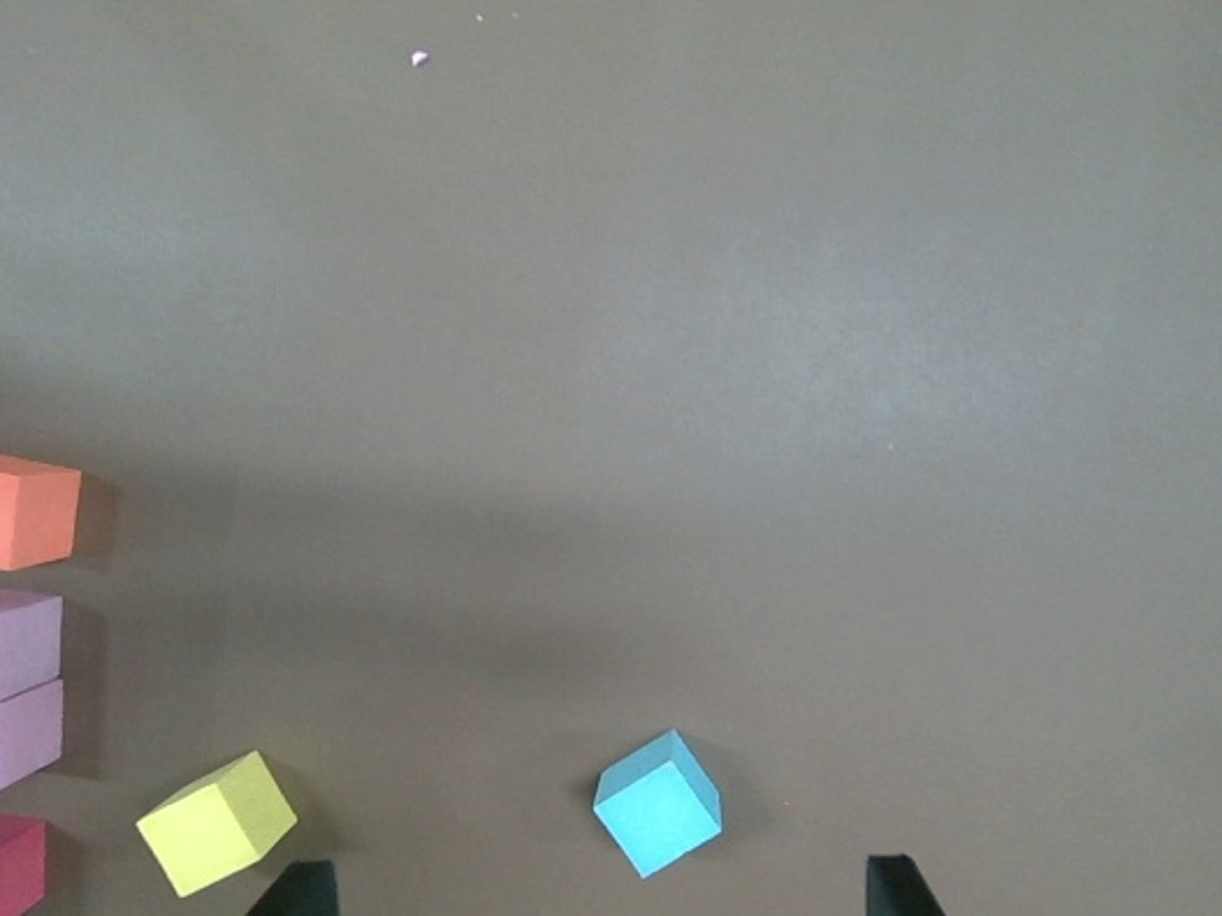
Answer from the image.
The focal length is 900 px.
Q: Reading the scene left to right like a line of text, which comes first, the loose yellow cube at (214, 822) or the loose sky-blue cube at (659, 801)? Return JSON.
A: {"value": "the loose yellow cube"}
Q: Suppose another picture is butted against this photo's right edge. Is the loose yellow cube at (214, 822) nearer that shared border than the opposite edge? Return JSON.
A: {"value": "no"}
